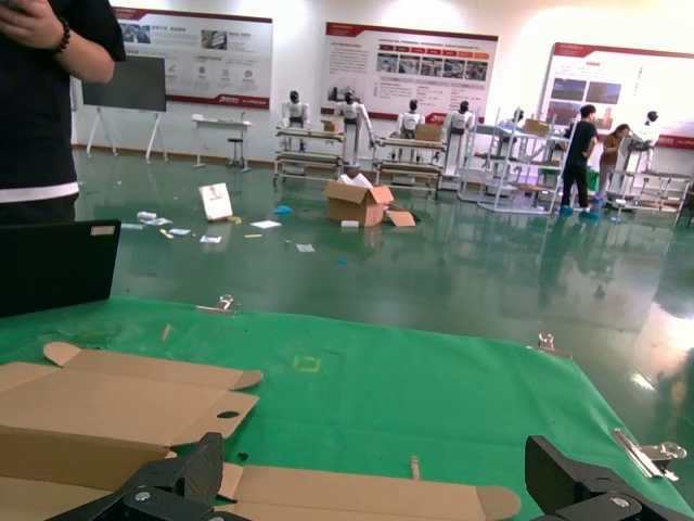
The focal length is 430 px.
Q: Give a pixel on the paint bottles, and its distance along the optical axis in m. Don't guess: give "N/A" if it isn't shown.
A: N/A
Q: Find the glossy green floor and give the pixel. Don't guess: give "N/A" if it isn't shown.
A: (x=434, y=282)
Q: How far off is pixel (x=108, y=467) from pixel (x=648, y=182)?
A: 6.65 m
